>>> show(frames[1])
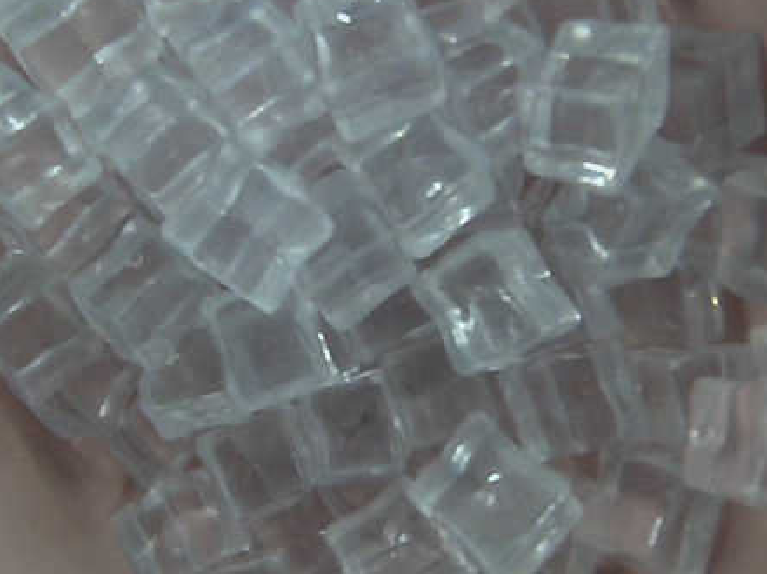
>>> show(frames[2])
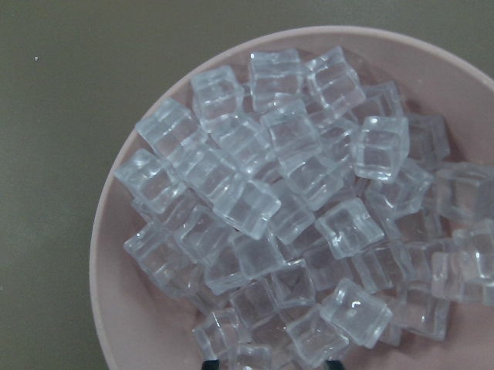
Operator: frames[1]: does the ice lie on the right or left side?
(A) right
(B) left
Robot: A
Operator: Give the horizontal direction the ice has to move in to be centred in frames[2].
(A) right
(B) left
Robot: B
